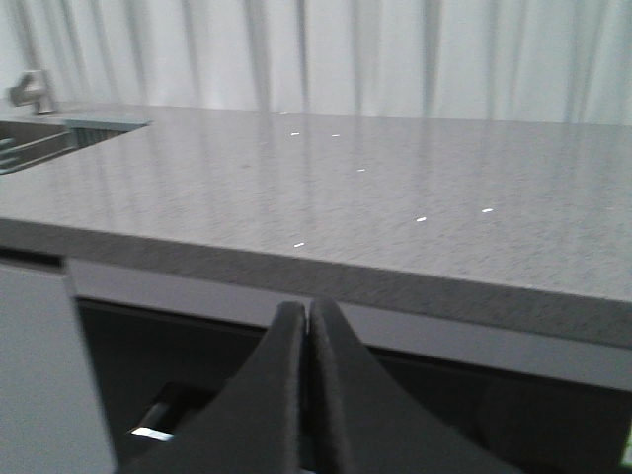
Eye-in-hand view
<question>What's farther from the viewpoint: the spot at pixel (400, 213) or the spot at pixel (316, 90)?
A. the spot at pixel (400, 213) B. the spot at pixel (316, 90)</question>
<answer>B</answer>
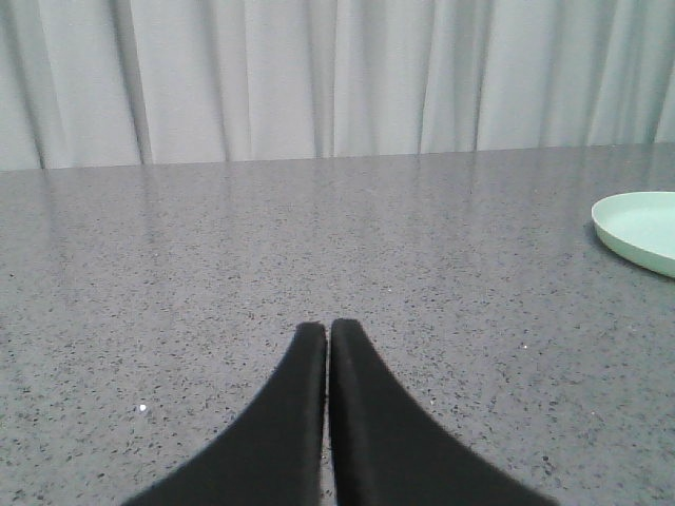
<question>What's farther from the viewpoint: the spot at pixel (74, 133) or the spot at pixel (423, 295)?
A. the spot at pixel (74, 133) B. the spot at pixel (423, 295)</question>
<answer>A</answer>
